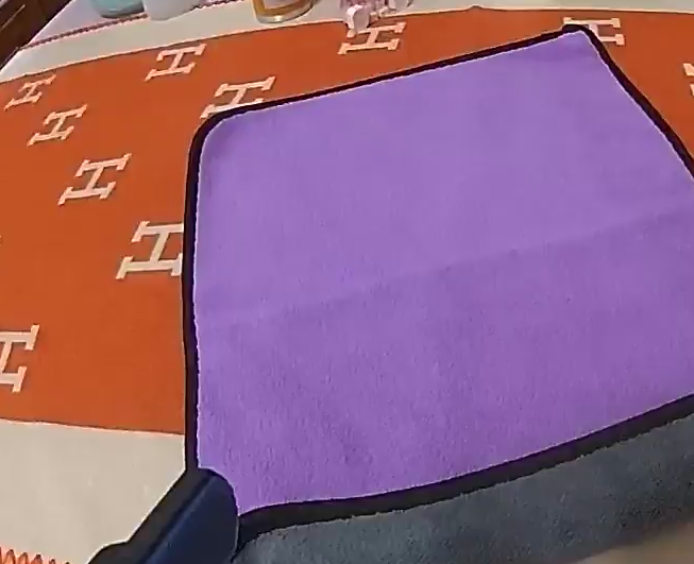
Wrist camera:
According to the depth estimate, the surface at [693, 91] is 38.7 cm from the camera.
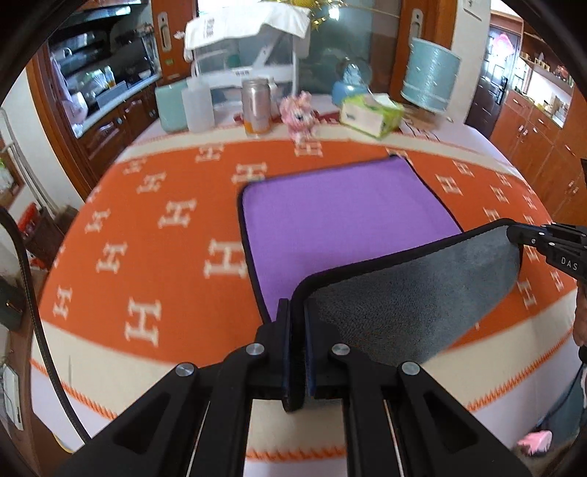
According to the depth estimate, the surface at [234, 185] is 30.5 cm from the camera.
